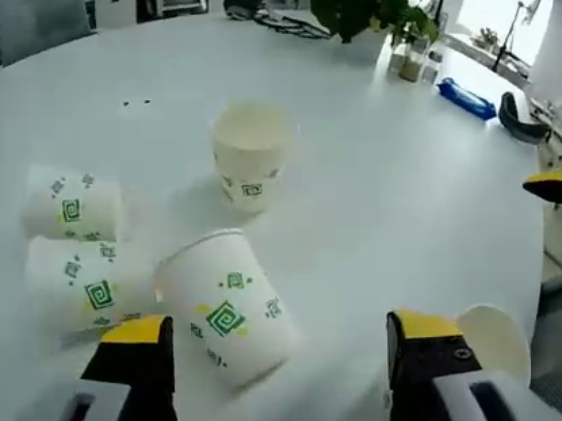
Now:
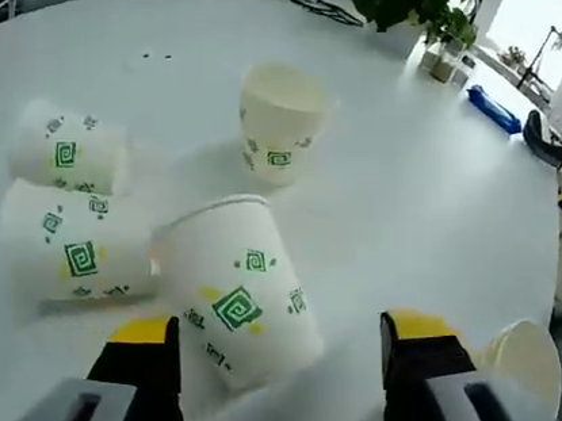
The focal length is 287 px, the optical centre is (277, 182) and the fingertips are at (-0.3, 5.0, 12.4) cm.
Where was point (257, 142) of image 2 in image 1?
[232, 178]
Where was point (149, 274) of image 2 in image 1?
[155, 301]
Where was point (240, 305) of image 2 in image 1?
[227, 315]
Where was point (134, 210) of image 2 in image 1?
[137, 251]
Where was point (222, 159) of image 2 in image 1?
[206, 192]
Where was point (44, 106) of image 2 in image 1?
[45, 169]
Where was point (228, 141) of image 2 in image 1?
[209, 175]
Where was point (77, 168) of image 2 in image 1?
[83, 220]
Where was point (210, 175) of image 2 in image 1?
[195, 210]
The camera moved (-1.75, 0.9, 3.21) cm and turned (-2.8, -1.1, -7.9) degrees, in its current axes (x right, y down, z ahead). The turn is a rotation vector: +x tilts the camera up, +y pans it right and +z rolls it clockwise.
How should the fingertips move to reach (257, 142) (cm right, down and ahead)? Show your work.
In image 1: (232, 178)
Lens distortion: small
Corrected for the turn = (232, 178) rotated by (2.8, 1.1, 7.9) degrees = (239, 158)
Disparity in x = 239 - 257 = -18 px
Pixels from centre = 239 - 277 = -38 px
Depth = (focal length * move right - pixels from centre * move ahead) / disparity = (287 * (-1.75) - (-38) * 3.21) / (-18) = (-502.25 - (-121.98)) / (-18) = -380.27 / (-18) = 21.1 cm
Right of the camera = (x - centre x) * depth / focal length = (257 - 277) * 21.1 / 287 = -1.5 cm
Down from the camera = (y - centre y) * depth / focal length = (142 - 182) * 21.1 / 287 = -2.9 cm
Offset = (right, down, depth) - fingertips = (-1.5, -2.9, 21.1) - (-0.3, 5.0, 12.4) = (-1.2, -7.9, 8.7) cm
Would the fingertips close on that exact spot? no
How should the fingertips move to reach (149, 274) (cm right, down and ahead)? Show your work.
In image 1: (155, 301)
Lens distortion: too large to triangulate
Depth by eye ≈ 13.1 cm
Right of the camera ≈ -6.6 cm
Down from the camera ≈ 4.7 cm
Offset = (right, down, depth) - fingertips = (-6.6, 4.7, 13.1) - (-0.3, 5.0, 12.4) = (-6.3, -0.3, 0.7) cm
Would the fingertips close on that exact spot? no
